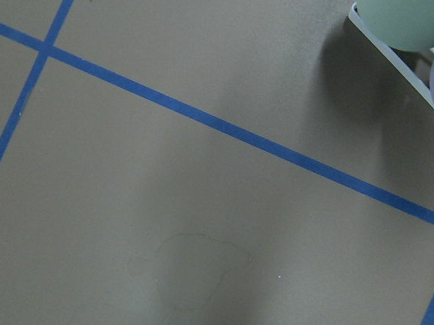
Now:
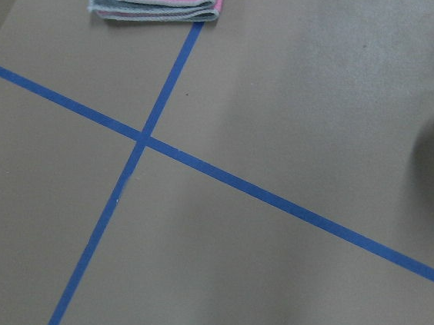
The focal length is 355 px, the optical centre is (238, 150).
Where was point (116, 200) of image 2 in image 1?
[19, 114]
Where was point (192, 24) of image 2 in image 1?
out of view
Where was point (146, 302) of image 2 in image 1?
[52, 215]
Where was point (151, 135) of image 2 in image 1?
[54, 44]
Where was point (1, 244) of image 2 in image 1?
out of view
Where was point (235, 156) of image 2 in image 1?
[141, 64]
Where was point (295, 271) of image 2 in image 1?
[201, 179]
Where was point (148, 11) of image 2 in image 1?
out of view
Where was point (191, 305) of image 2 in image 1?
[98, 216]
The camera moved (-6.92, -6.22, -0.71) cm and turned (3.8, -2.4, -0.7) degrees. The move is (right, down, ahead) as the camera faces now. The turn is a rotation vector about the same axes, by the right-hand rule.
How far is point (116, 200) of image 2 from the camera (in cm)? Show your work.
Same point in image 1: (19, 114)
Lens distortion: small
Without the rotation = (19, 114) rotated by (-3.8, 2.4, 0.7) degrees = (40, 136)
Shift in x = 40 - 116 = -76 px
Pixels from centre = 40 - 238 = -198 px
Depth = (focal length * move right - pixels from centre * move ahead) / shift = (355 * (-6.92) - (-198) * (-0.71)) / (-76) = (-2456.6 - 140.58) / (-76) = -2597.18 / (-76) = 34.2 cm
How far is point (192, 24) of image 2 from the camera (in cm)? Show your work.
Same point in image 1: out of view, so can't triangulate
Depth: about 35.0 cm
